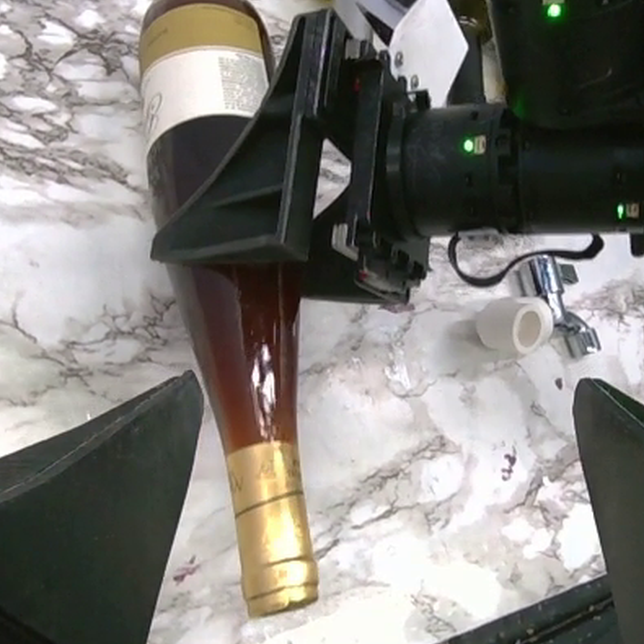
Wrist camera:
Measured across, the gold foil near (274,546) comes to 3 centimeters.
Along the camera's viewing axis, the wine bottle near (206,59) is 31 centimeters out.
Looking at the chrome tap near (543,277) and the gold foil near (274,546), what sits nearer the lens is the gold foil.
